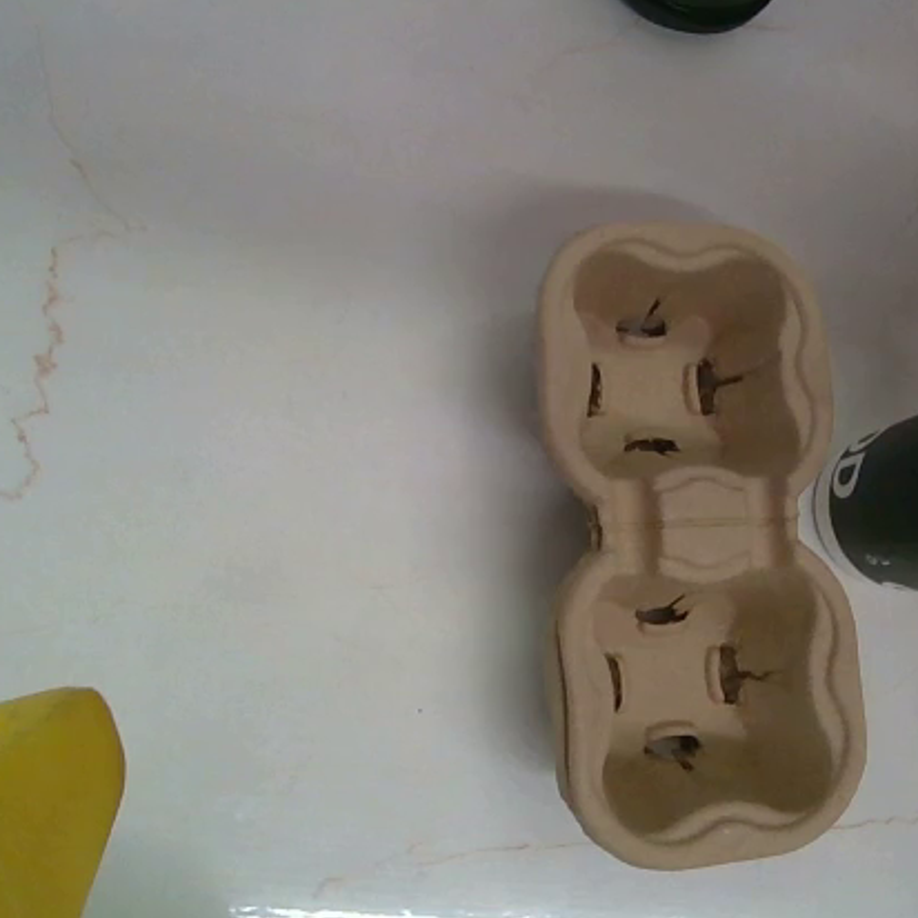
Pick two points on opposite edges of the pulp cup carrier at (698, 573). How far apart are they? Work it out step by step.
Physical span ≈ 20.9 cm
Edges: (674, 225), (719, 864)
Span in the image = √((719 − 674)² + (864 − 225)²) = 641 px
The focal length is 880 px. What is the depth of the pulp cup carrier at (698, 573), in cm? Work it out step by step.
Depth = focal length × physical span ÷ span in the image = 880 × 20.9 ÷ 641 = 28.7 cm
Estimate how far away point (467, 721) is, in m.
0.309
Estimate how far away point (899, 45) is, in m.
0.437
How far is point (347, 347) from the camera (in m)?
0.322
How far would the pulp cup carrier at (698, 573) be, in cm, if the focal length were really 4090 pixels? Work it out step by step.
Depth = focal length × physical span ÷ span in the image = 4090 × 20.9 ÷ 641 = 133.4 cm
